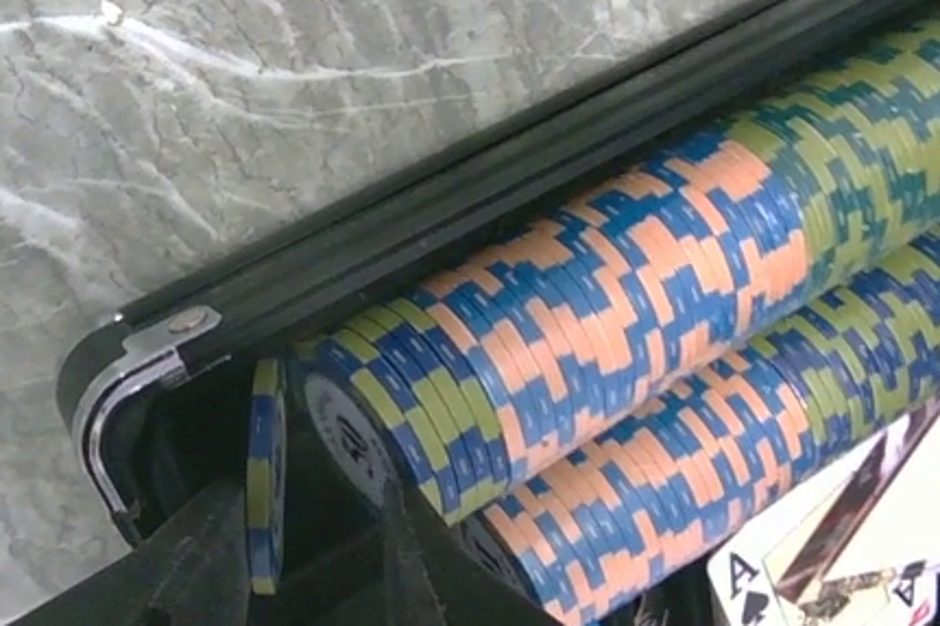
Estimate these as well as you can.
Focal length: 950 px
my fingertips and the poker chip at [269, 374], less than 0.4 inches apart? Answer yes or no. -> No.
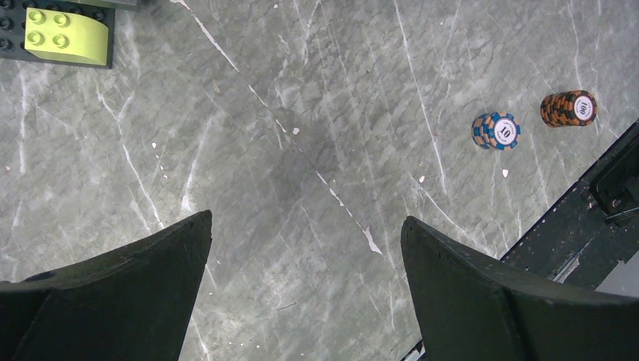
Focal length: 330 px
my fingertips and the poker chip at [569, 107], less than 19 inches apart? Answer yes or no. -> Yes.
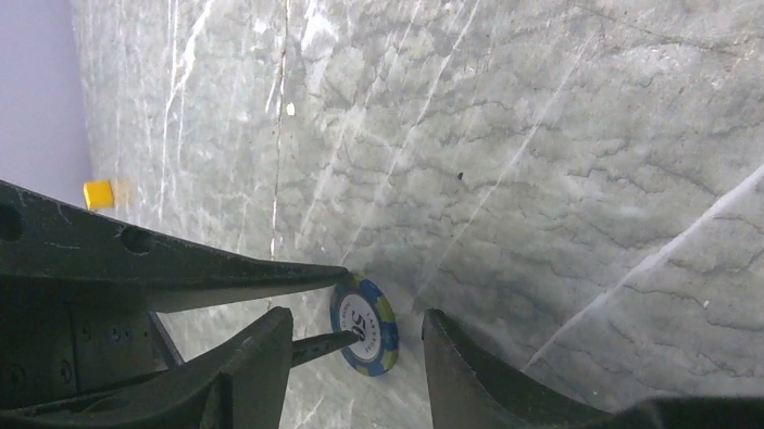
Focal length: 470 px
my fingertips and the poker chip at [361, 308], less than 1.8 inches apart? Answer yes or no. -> Yes.
